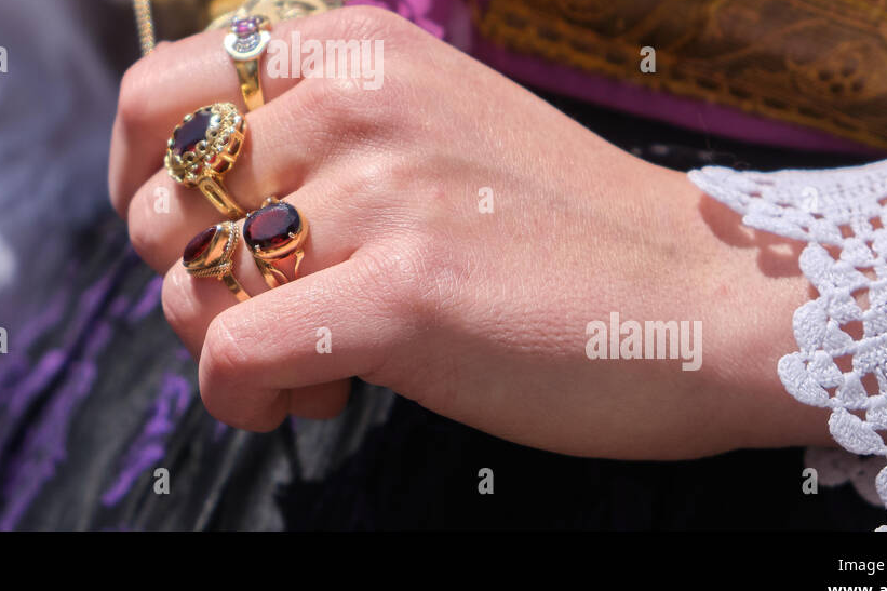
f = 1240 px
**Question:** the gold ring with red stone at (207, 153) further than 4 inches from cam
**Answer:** yes

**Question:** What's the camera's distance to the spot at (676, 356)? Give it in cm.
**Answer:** about 19.9 centimeters

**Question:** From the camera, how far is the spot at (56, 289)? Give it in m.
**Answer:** about 0.303 meters

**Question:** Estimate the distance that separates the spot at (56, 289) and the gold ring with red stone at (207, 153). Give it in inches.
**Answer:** about 4.4 inches

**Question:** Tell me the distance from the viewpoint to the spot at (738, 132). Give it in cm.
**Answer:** about 24.9 centimeters

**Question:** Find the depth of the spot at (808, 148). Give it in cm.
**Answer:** about 24.8 centimeters

